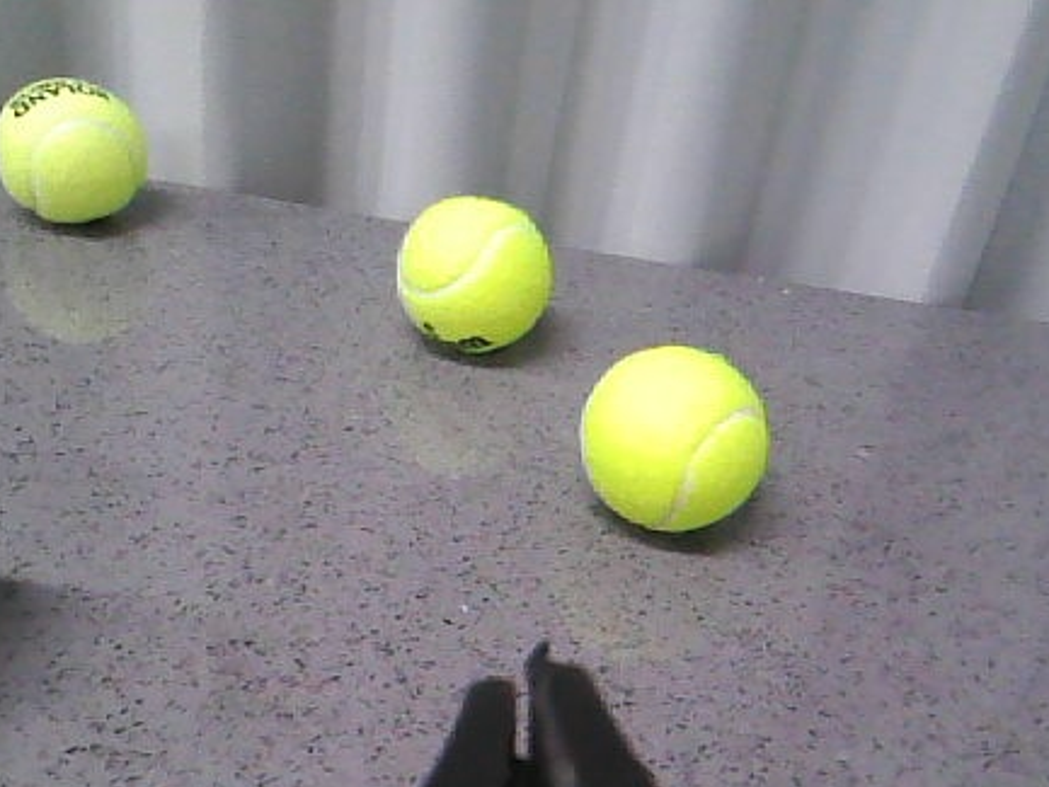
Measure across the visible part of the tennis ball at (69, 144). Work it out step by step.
Physical size ≈ 6.5 cm
Edges: (69, 78), (69, 221)
Size in the image = 221 − 78 = 143 px
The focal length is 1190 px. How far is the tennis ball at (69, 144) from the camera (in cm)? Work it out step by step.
Depth = focal length × physical size ÷ size in the image = 1190 × 6.5 ÷ 143 = 54.1 cm
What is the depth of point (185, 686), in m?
0.340
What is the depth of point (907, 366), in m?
0.580
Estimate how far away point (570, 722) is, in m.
0.100
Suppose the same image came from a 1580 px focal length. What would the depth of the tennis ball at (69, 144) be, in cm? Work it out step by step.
Depth = focal length × physical size ÷ size in the image = 1580 × 6.5 ÷ 143 = 71.8 cm
